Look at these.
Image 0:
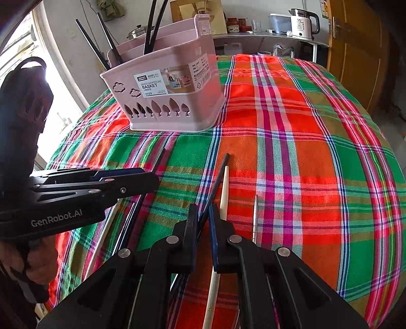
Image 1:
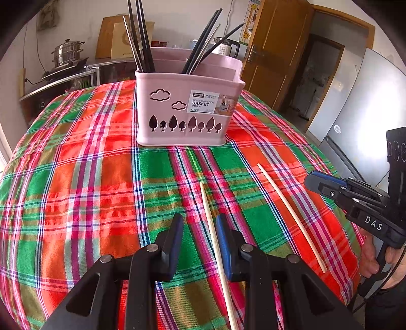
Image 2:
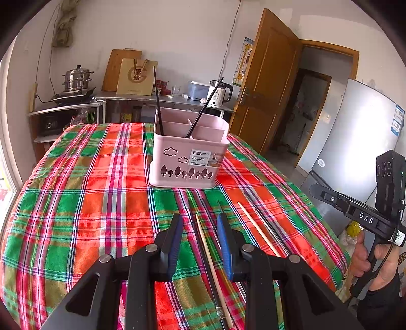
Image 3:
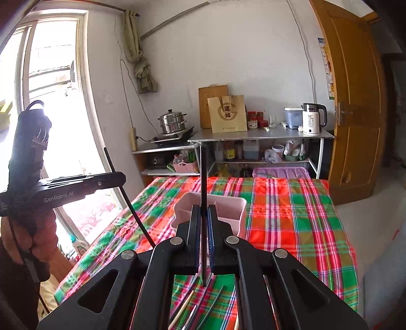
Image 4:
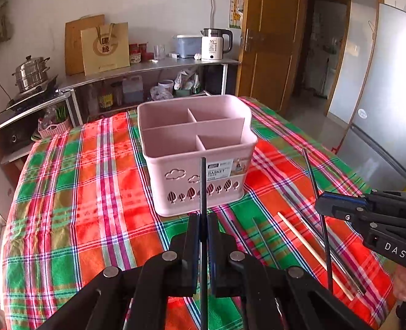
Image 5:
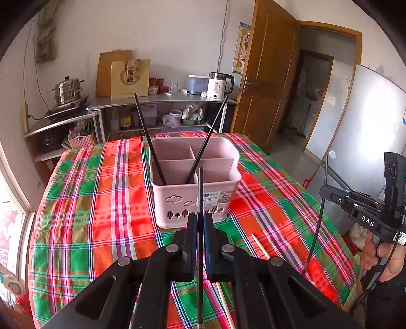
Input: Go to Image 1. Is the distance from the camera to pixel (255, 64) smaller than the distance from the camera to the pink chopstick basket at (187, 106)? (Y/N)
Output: N
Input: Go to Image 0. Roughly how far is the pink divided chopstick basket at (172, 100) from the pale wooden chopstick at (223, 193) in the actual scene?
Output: 11.8 cm
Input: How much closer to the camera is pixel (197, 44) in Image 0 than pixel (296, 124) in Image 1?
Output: 237.7 cm
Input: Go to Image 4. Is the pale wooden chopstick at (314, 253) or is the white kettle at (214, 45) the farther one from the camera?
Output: the white kettle
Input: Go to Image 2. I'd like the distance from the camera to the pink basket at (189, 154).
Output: 28.7 cm
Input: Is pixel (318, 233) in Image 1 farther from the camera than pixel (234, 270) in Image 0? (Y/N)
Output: Y
